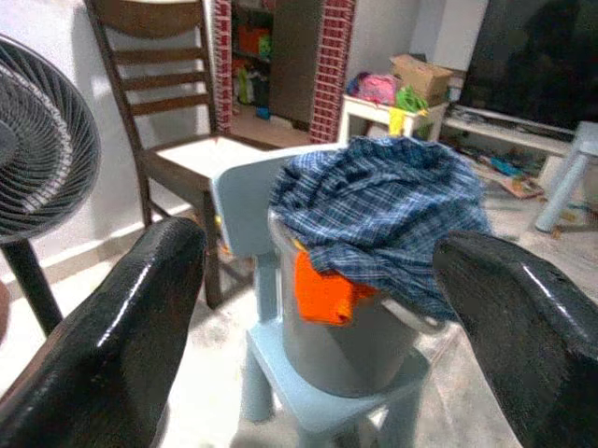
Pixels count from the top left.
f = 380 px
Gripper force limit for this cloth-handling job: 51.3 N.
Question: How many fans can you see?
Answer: One

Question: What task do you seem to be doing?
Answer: Handling cloths at a metal pot

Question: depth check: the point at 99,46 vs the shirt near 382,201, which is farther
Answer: point at 99,46

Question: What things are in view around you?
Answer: Fan, wooden chair, plastic chair, metal pot, cloths, white table, cardboard box, television

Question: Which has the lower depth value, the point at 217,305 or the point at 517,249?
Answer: point at 517,249

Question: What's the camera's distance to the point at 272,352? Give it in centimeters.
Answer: 75.8

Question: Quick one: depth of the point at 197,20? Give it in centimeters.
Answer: 129.8

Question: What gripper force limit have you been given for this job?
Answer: The gripper force limit is 51.3 N.

